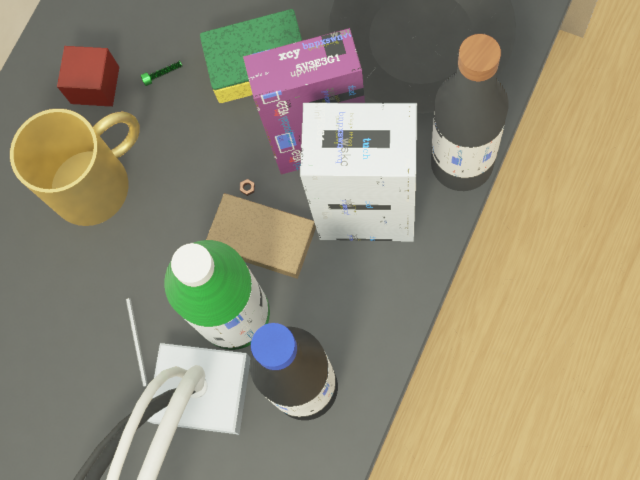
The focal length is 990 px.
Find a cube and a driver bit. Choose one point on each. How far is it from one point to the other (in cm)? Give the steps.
Cube: pixel (88, 76), depth ≈ 95.6 cm
Driver bit: pixel (136, 342), depth ≈ 92.2 cm
Difference across the image ≈ 25.8 cm
Depth difference = 95.6 - 92.2 = 3.4 cm
Distance = sqrt(difference across the image^2 + depth difference^2) = sqrt(25.8^2 + 3.4^2) = 26.0 cm
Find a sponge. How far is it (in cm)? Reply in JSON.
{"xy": [240, 43], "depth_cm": 95.9}
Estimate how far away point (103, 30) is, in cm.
101.7
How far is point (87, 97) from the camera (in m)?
0.975
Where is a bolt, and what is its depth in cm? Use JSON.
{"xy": [160, 73], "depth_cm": 99.0}
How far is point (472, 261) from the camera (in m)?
1.713
